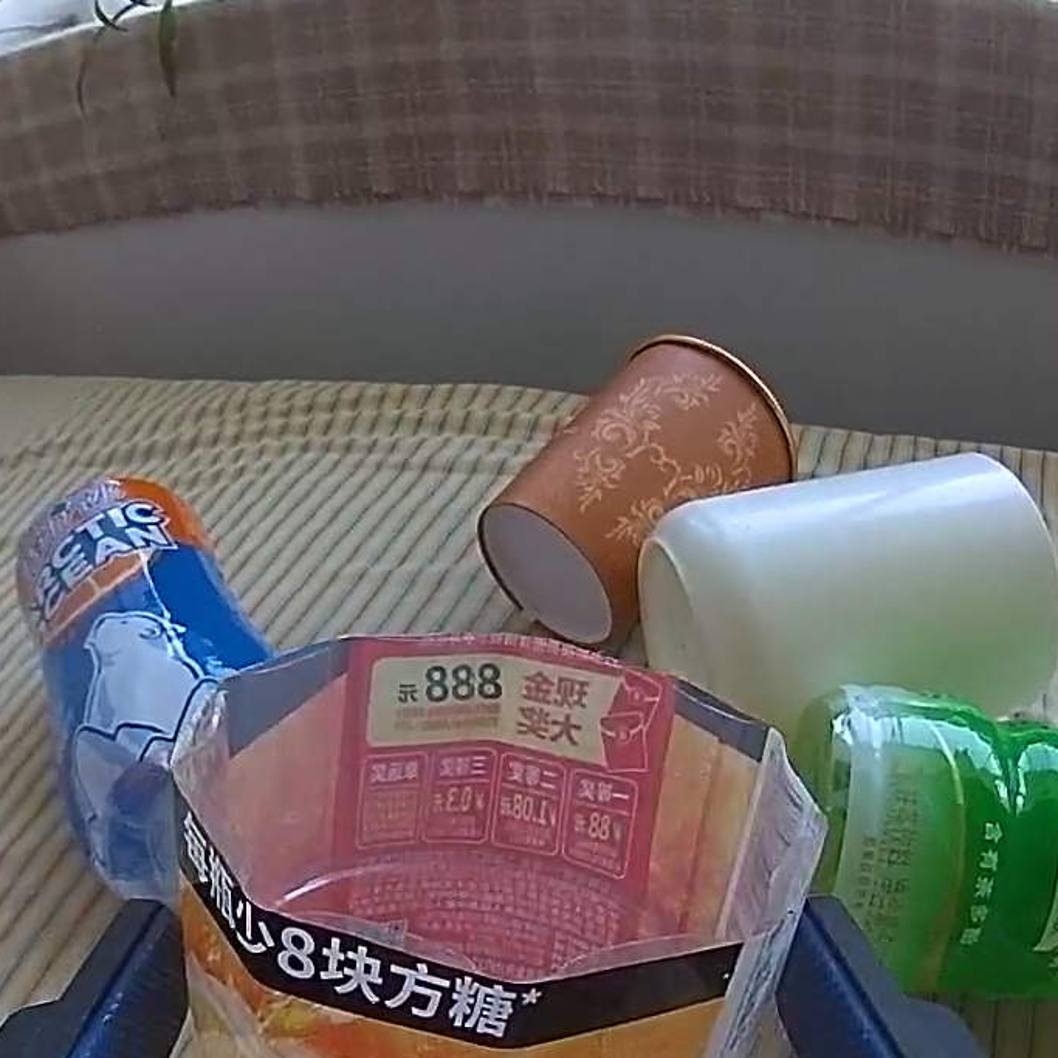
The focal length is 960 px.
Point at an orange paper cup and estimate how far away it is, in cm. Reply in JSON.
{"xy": [687, 422], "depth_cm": 26.8}
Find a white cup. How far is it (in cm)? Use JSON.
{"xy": [919, 575], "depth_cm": 20.3}
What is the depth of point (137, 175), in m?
0.502
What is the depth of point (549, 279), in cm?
47.3
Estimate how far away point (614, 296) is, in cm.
46.8
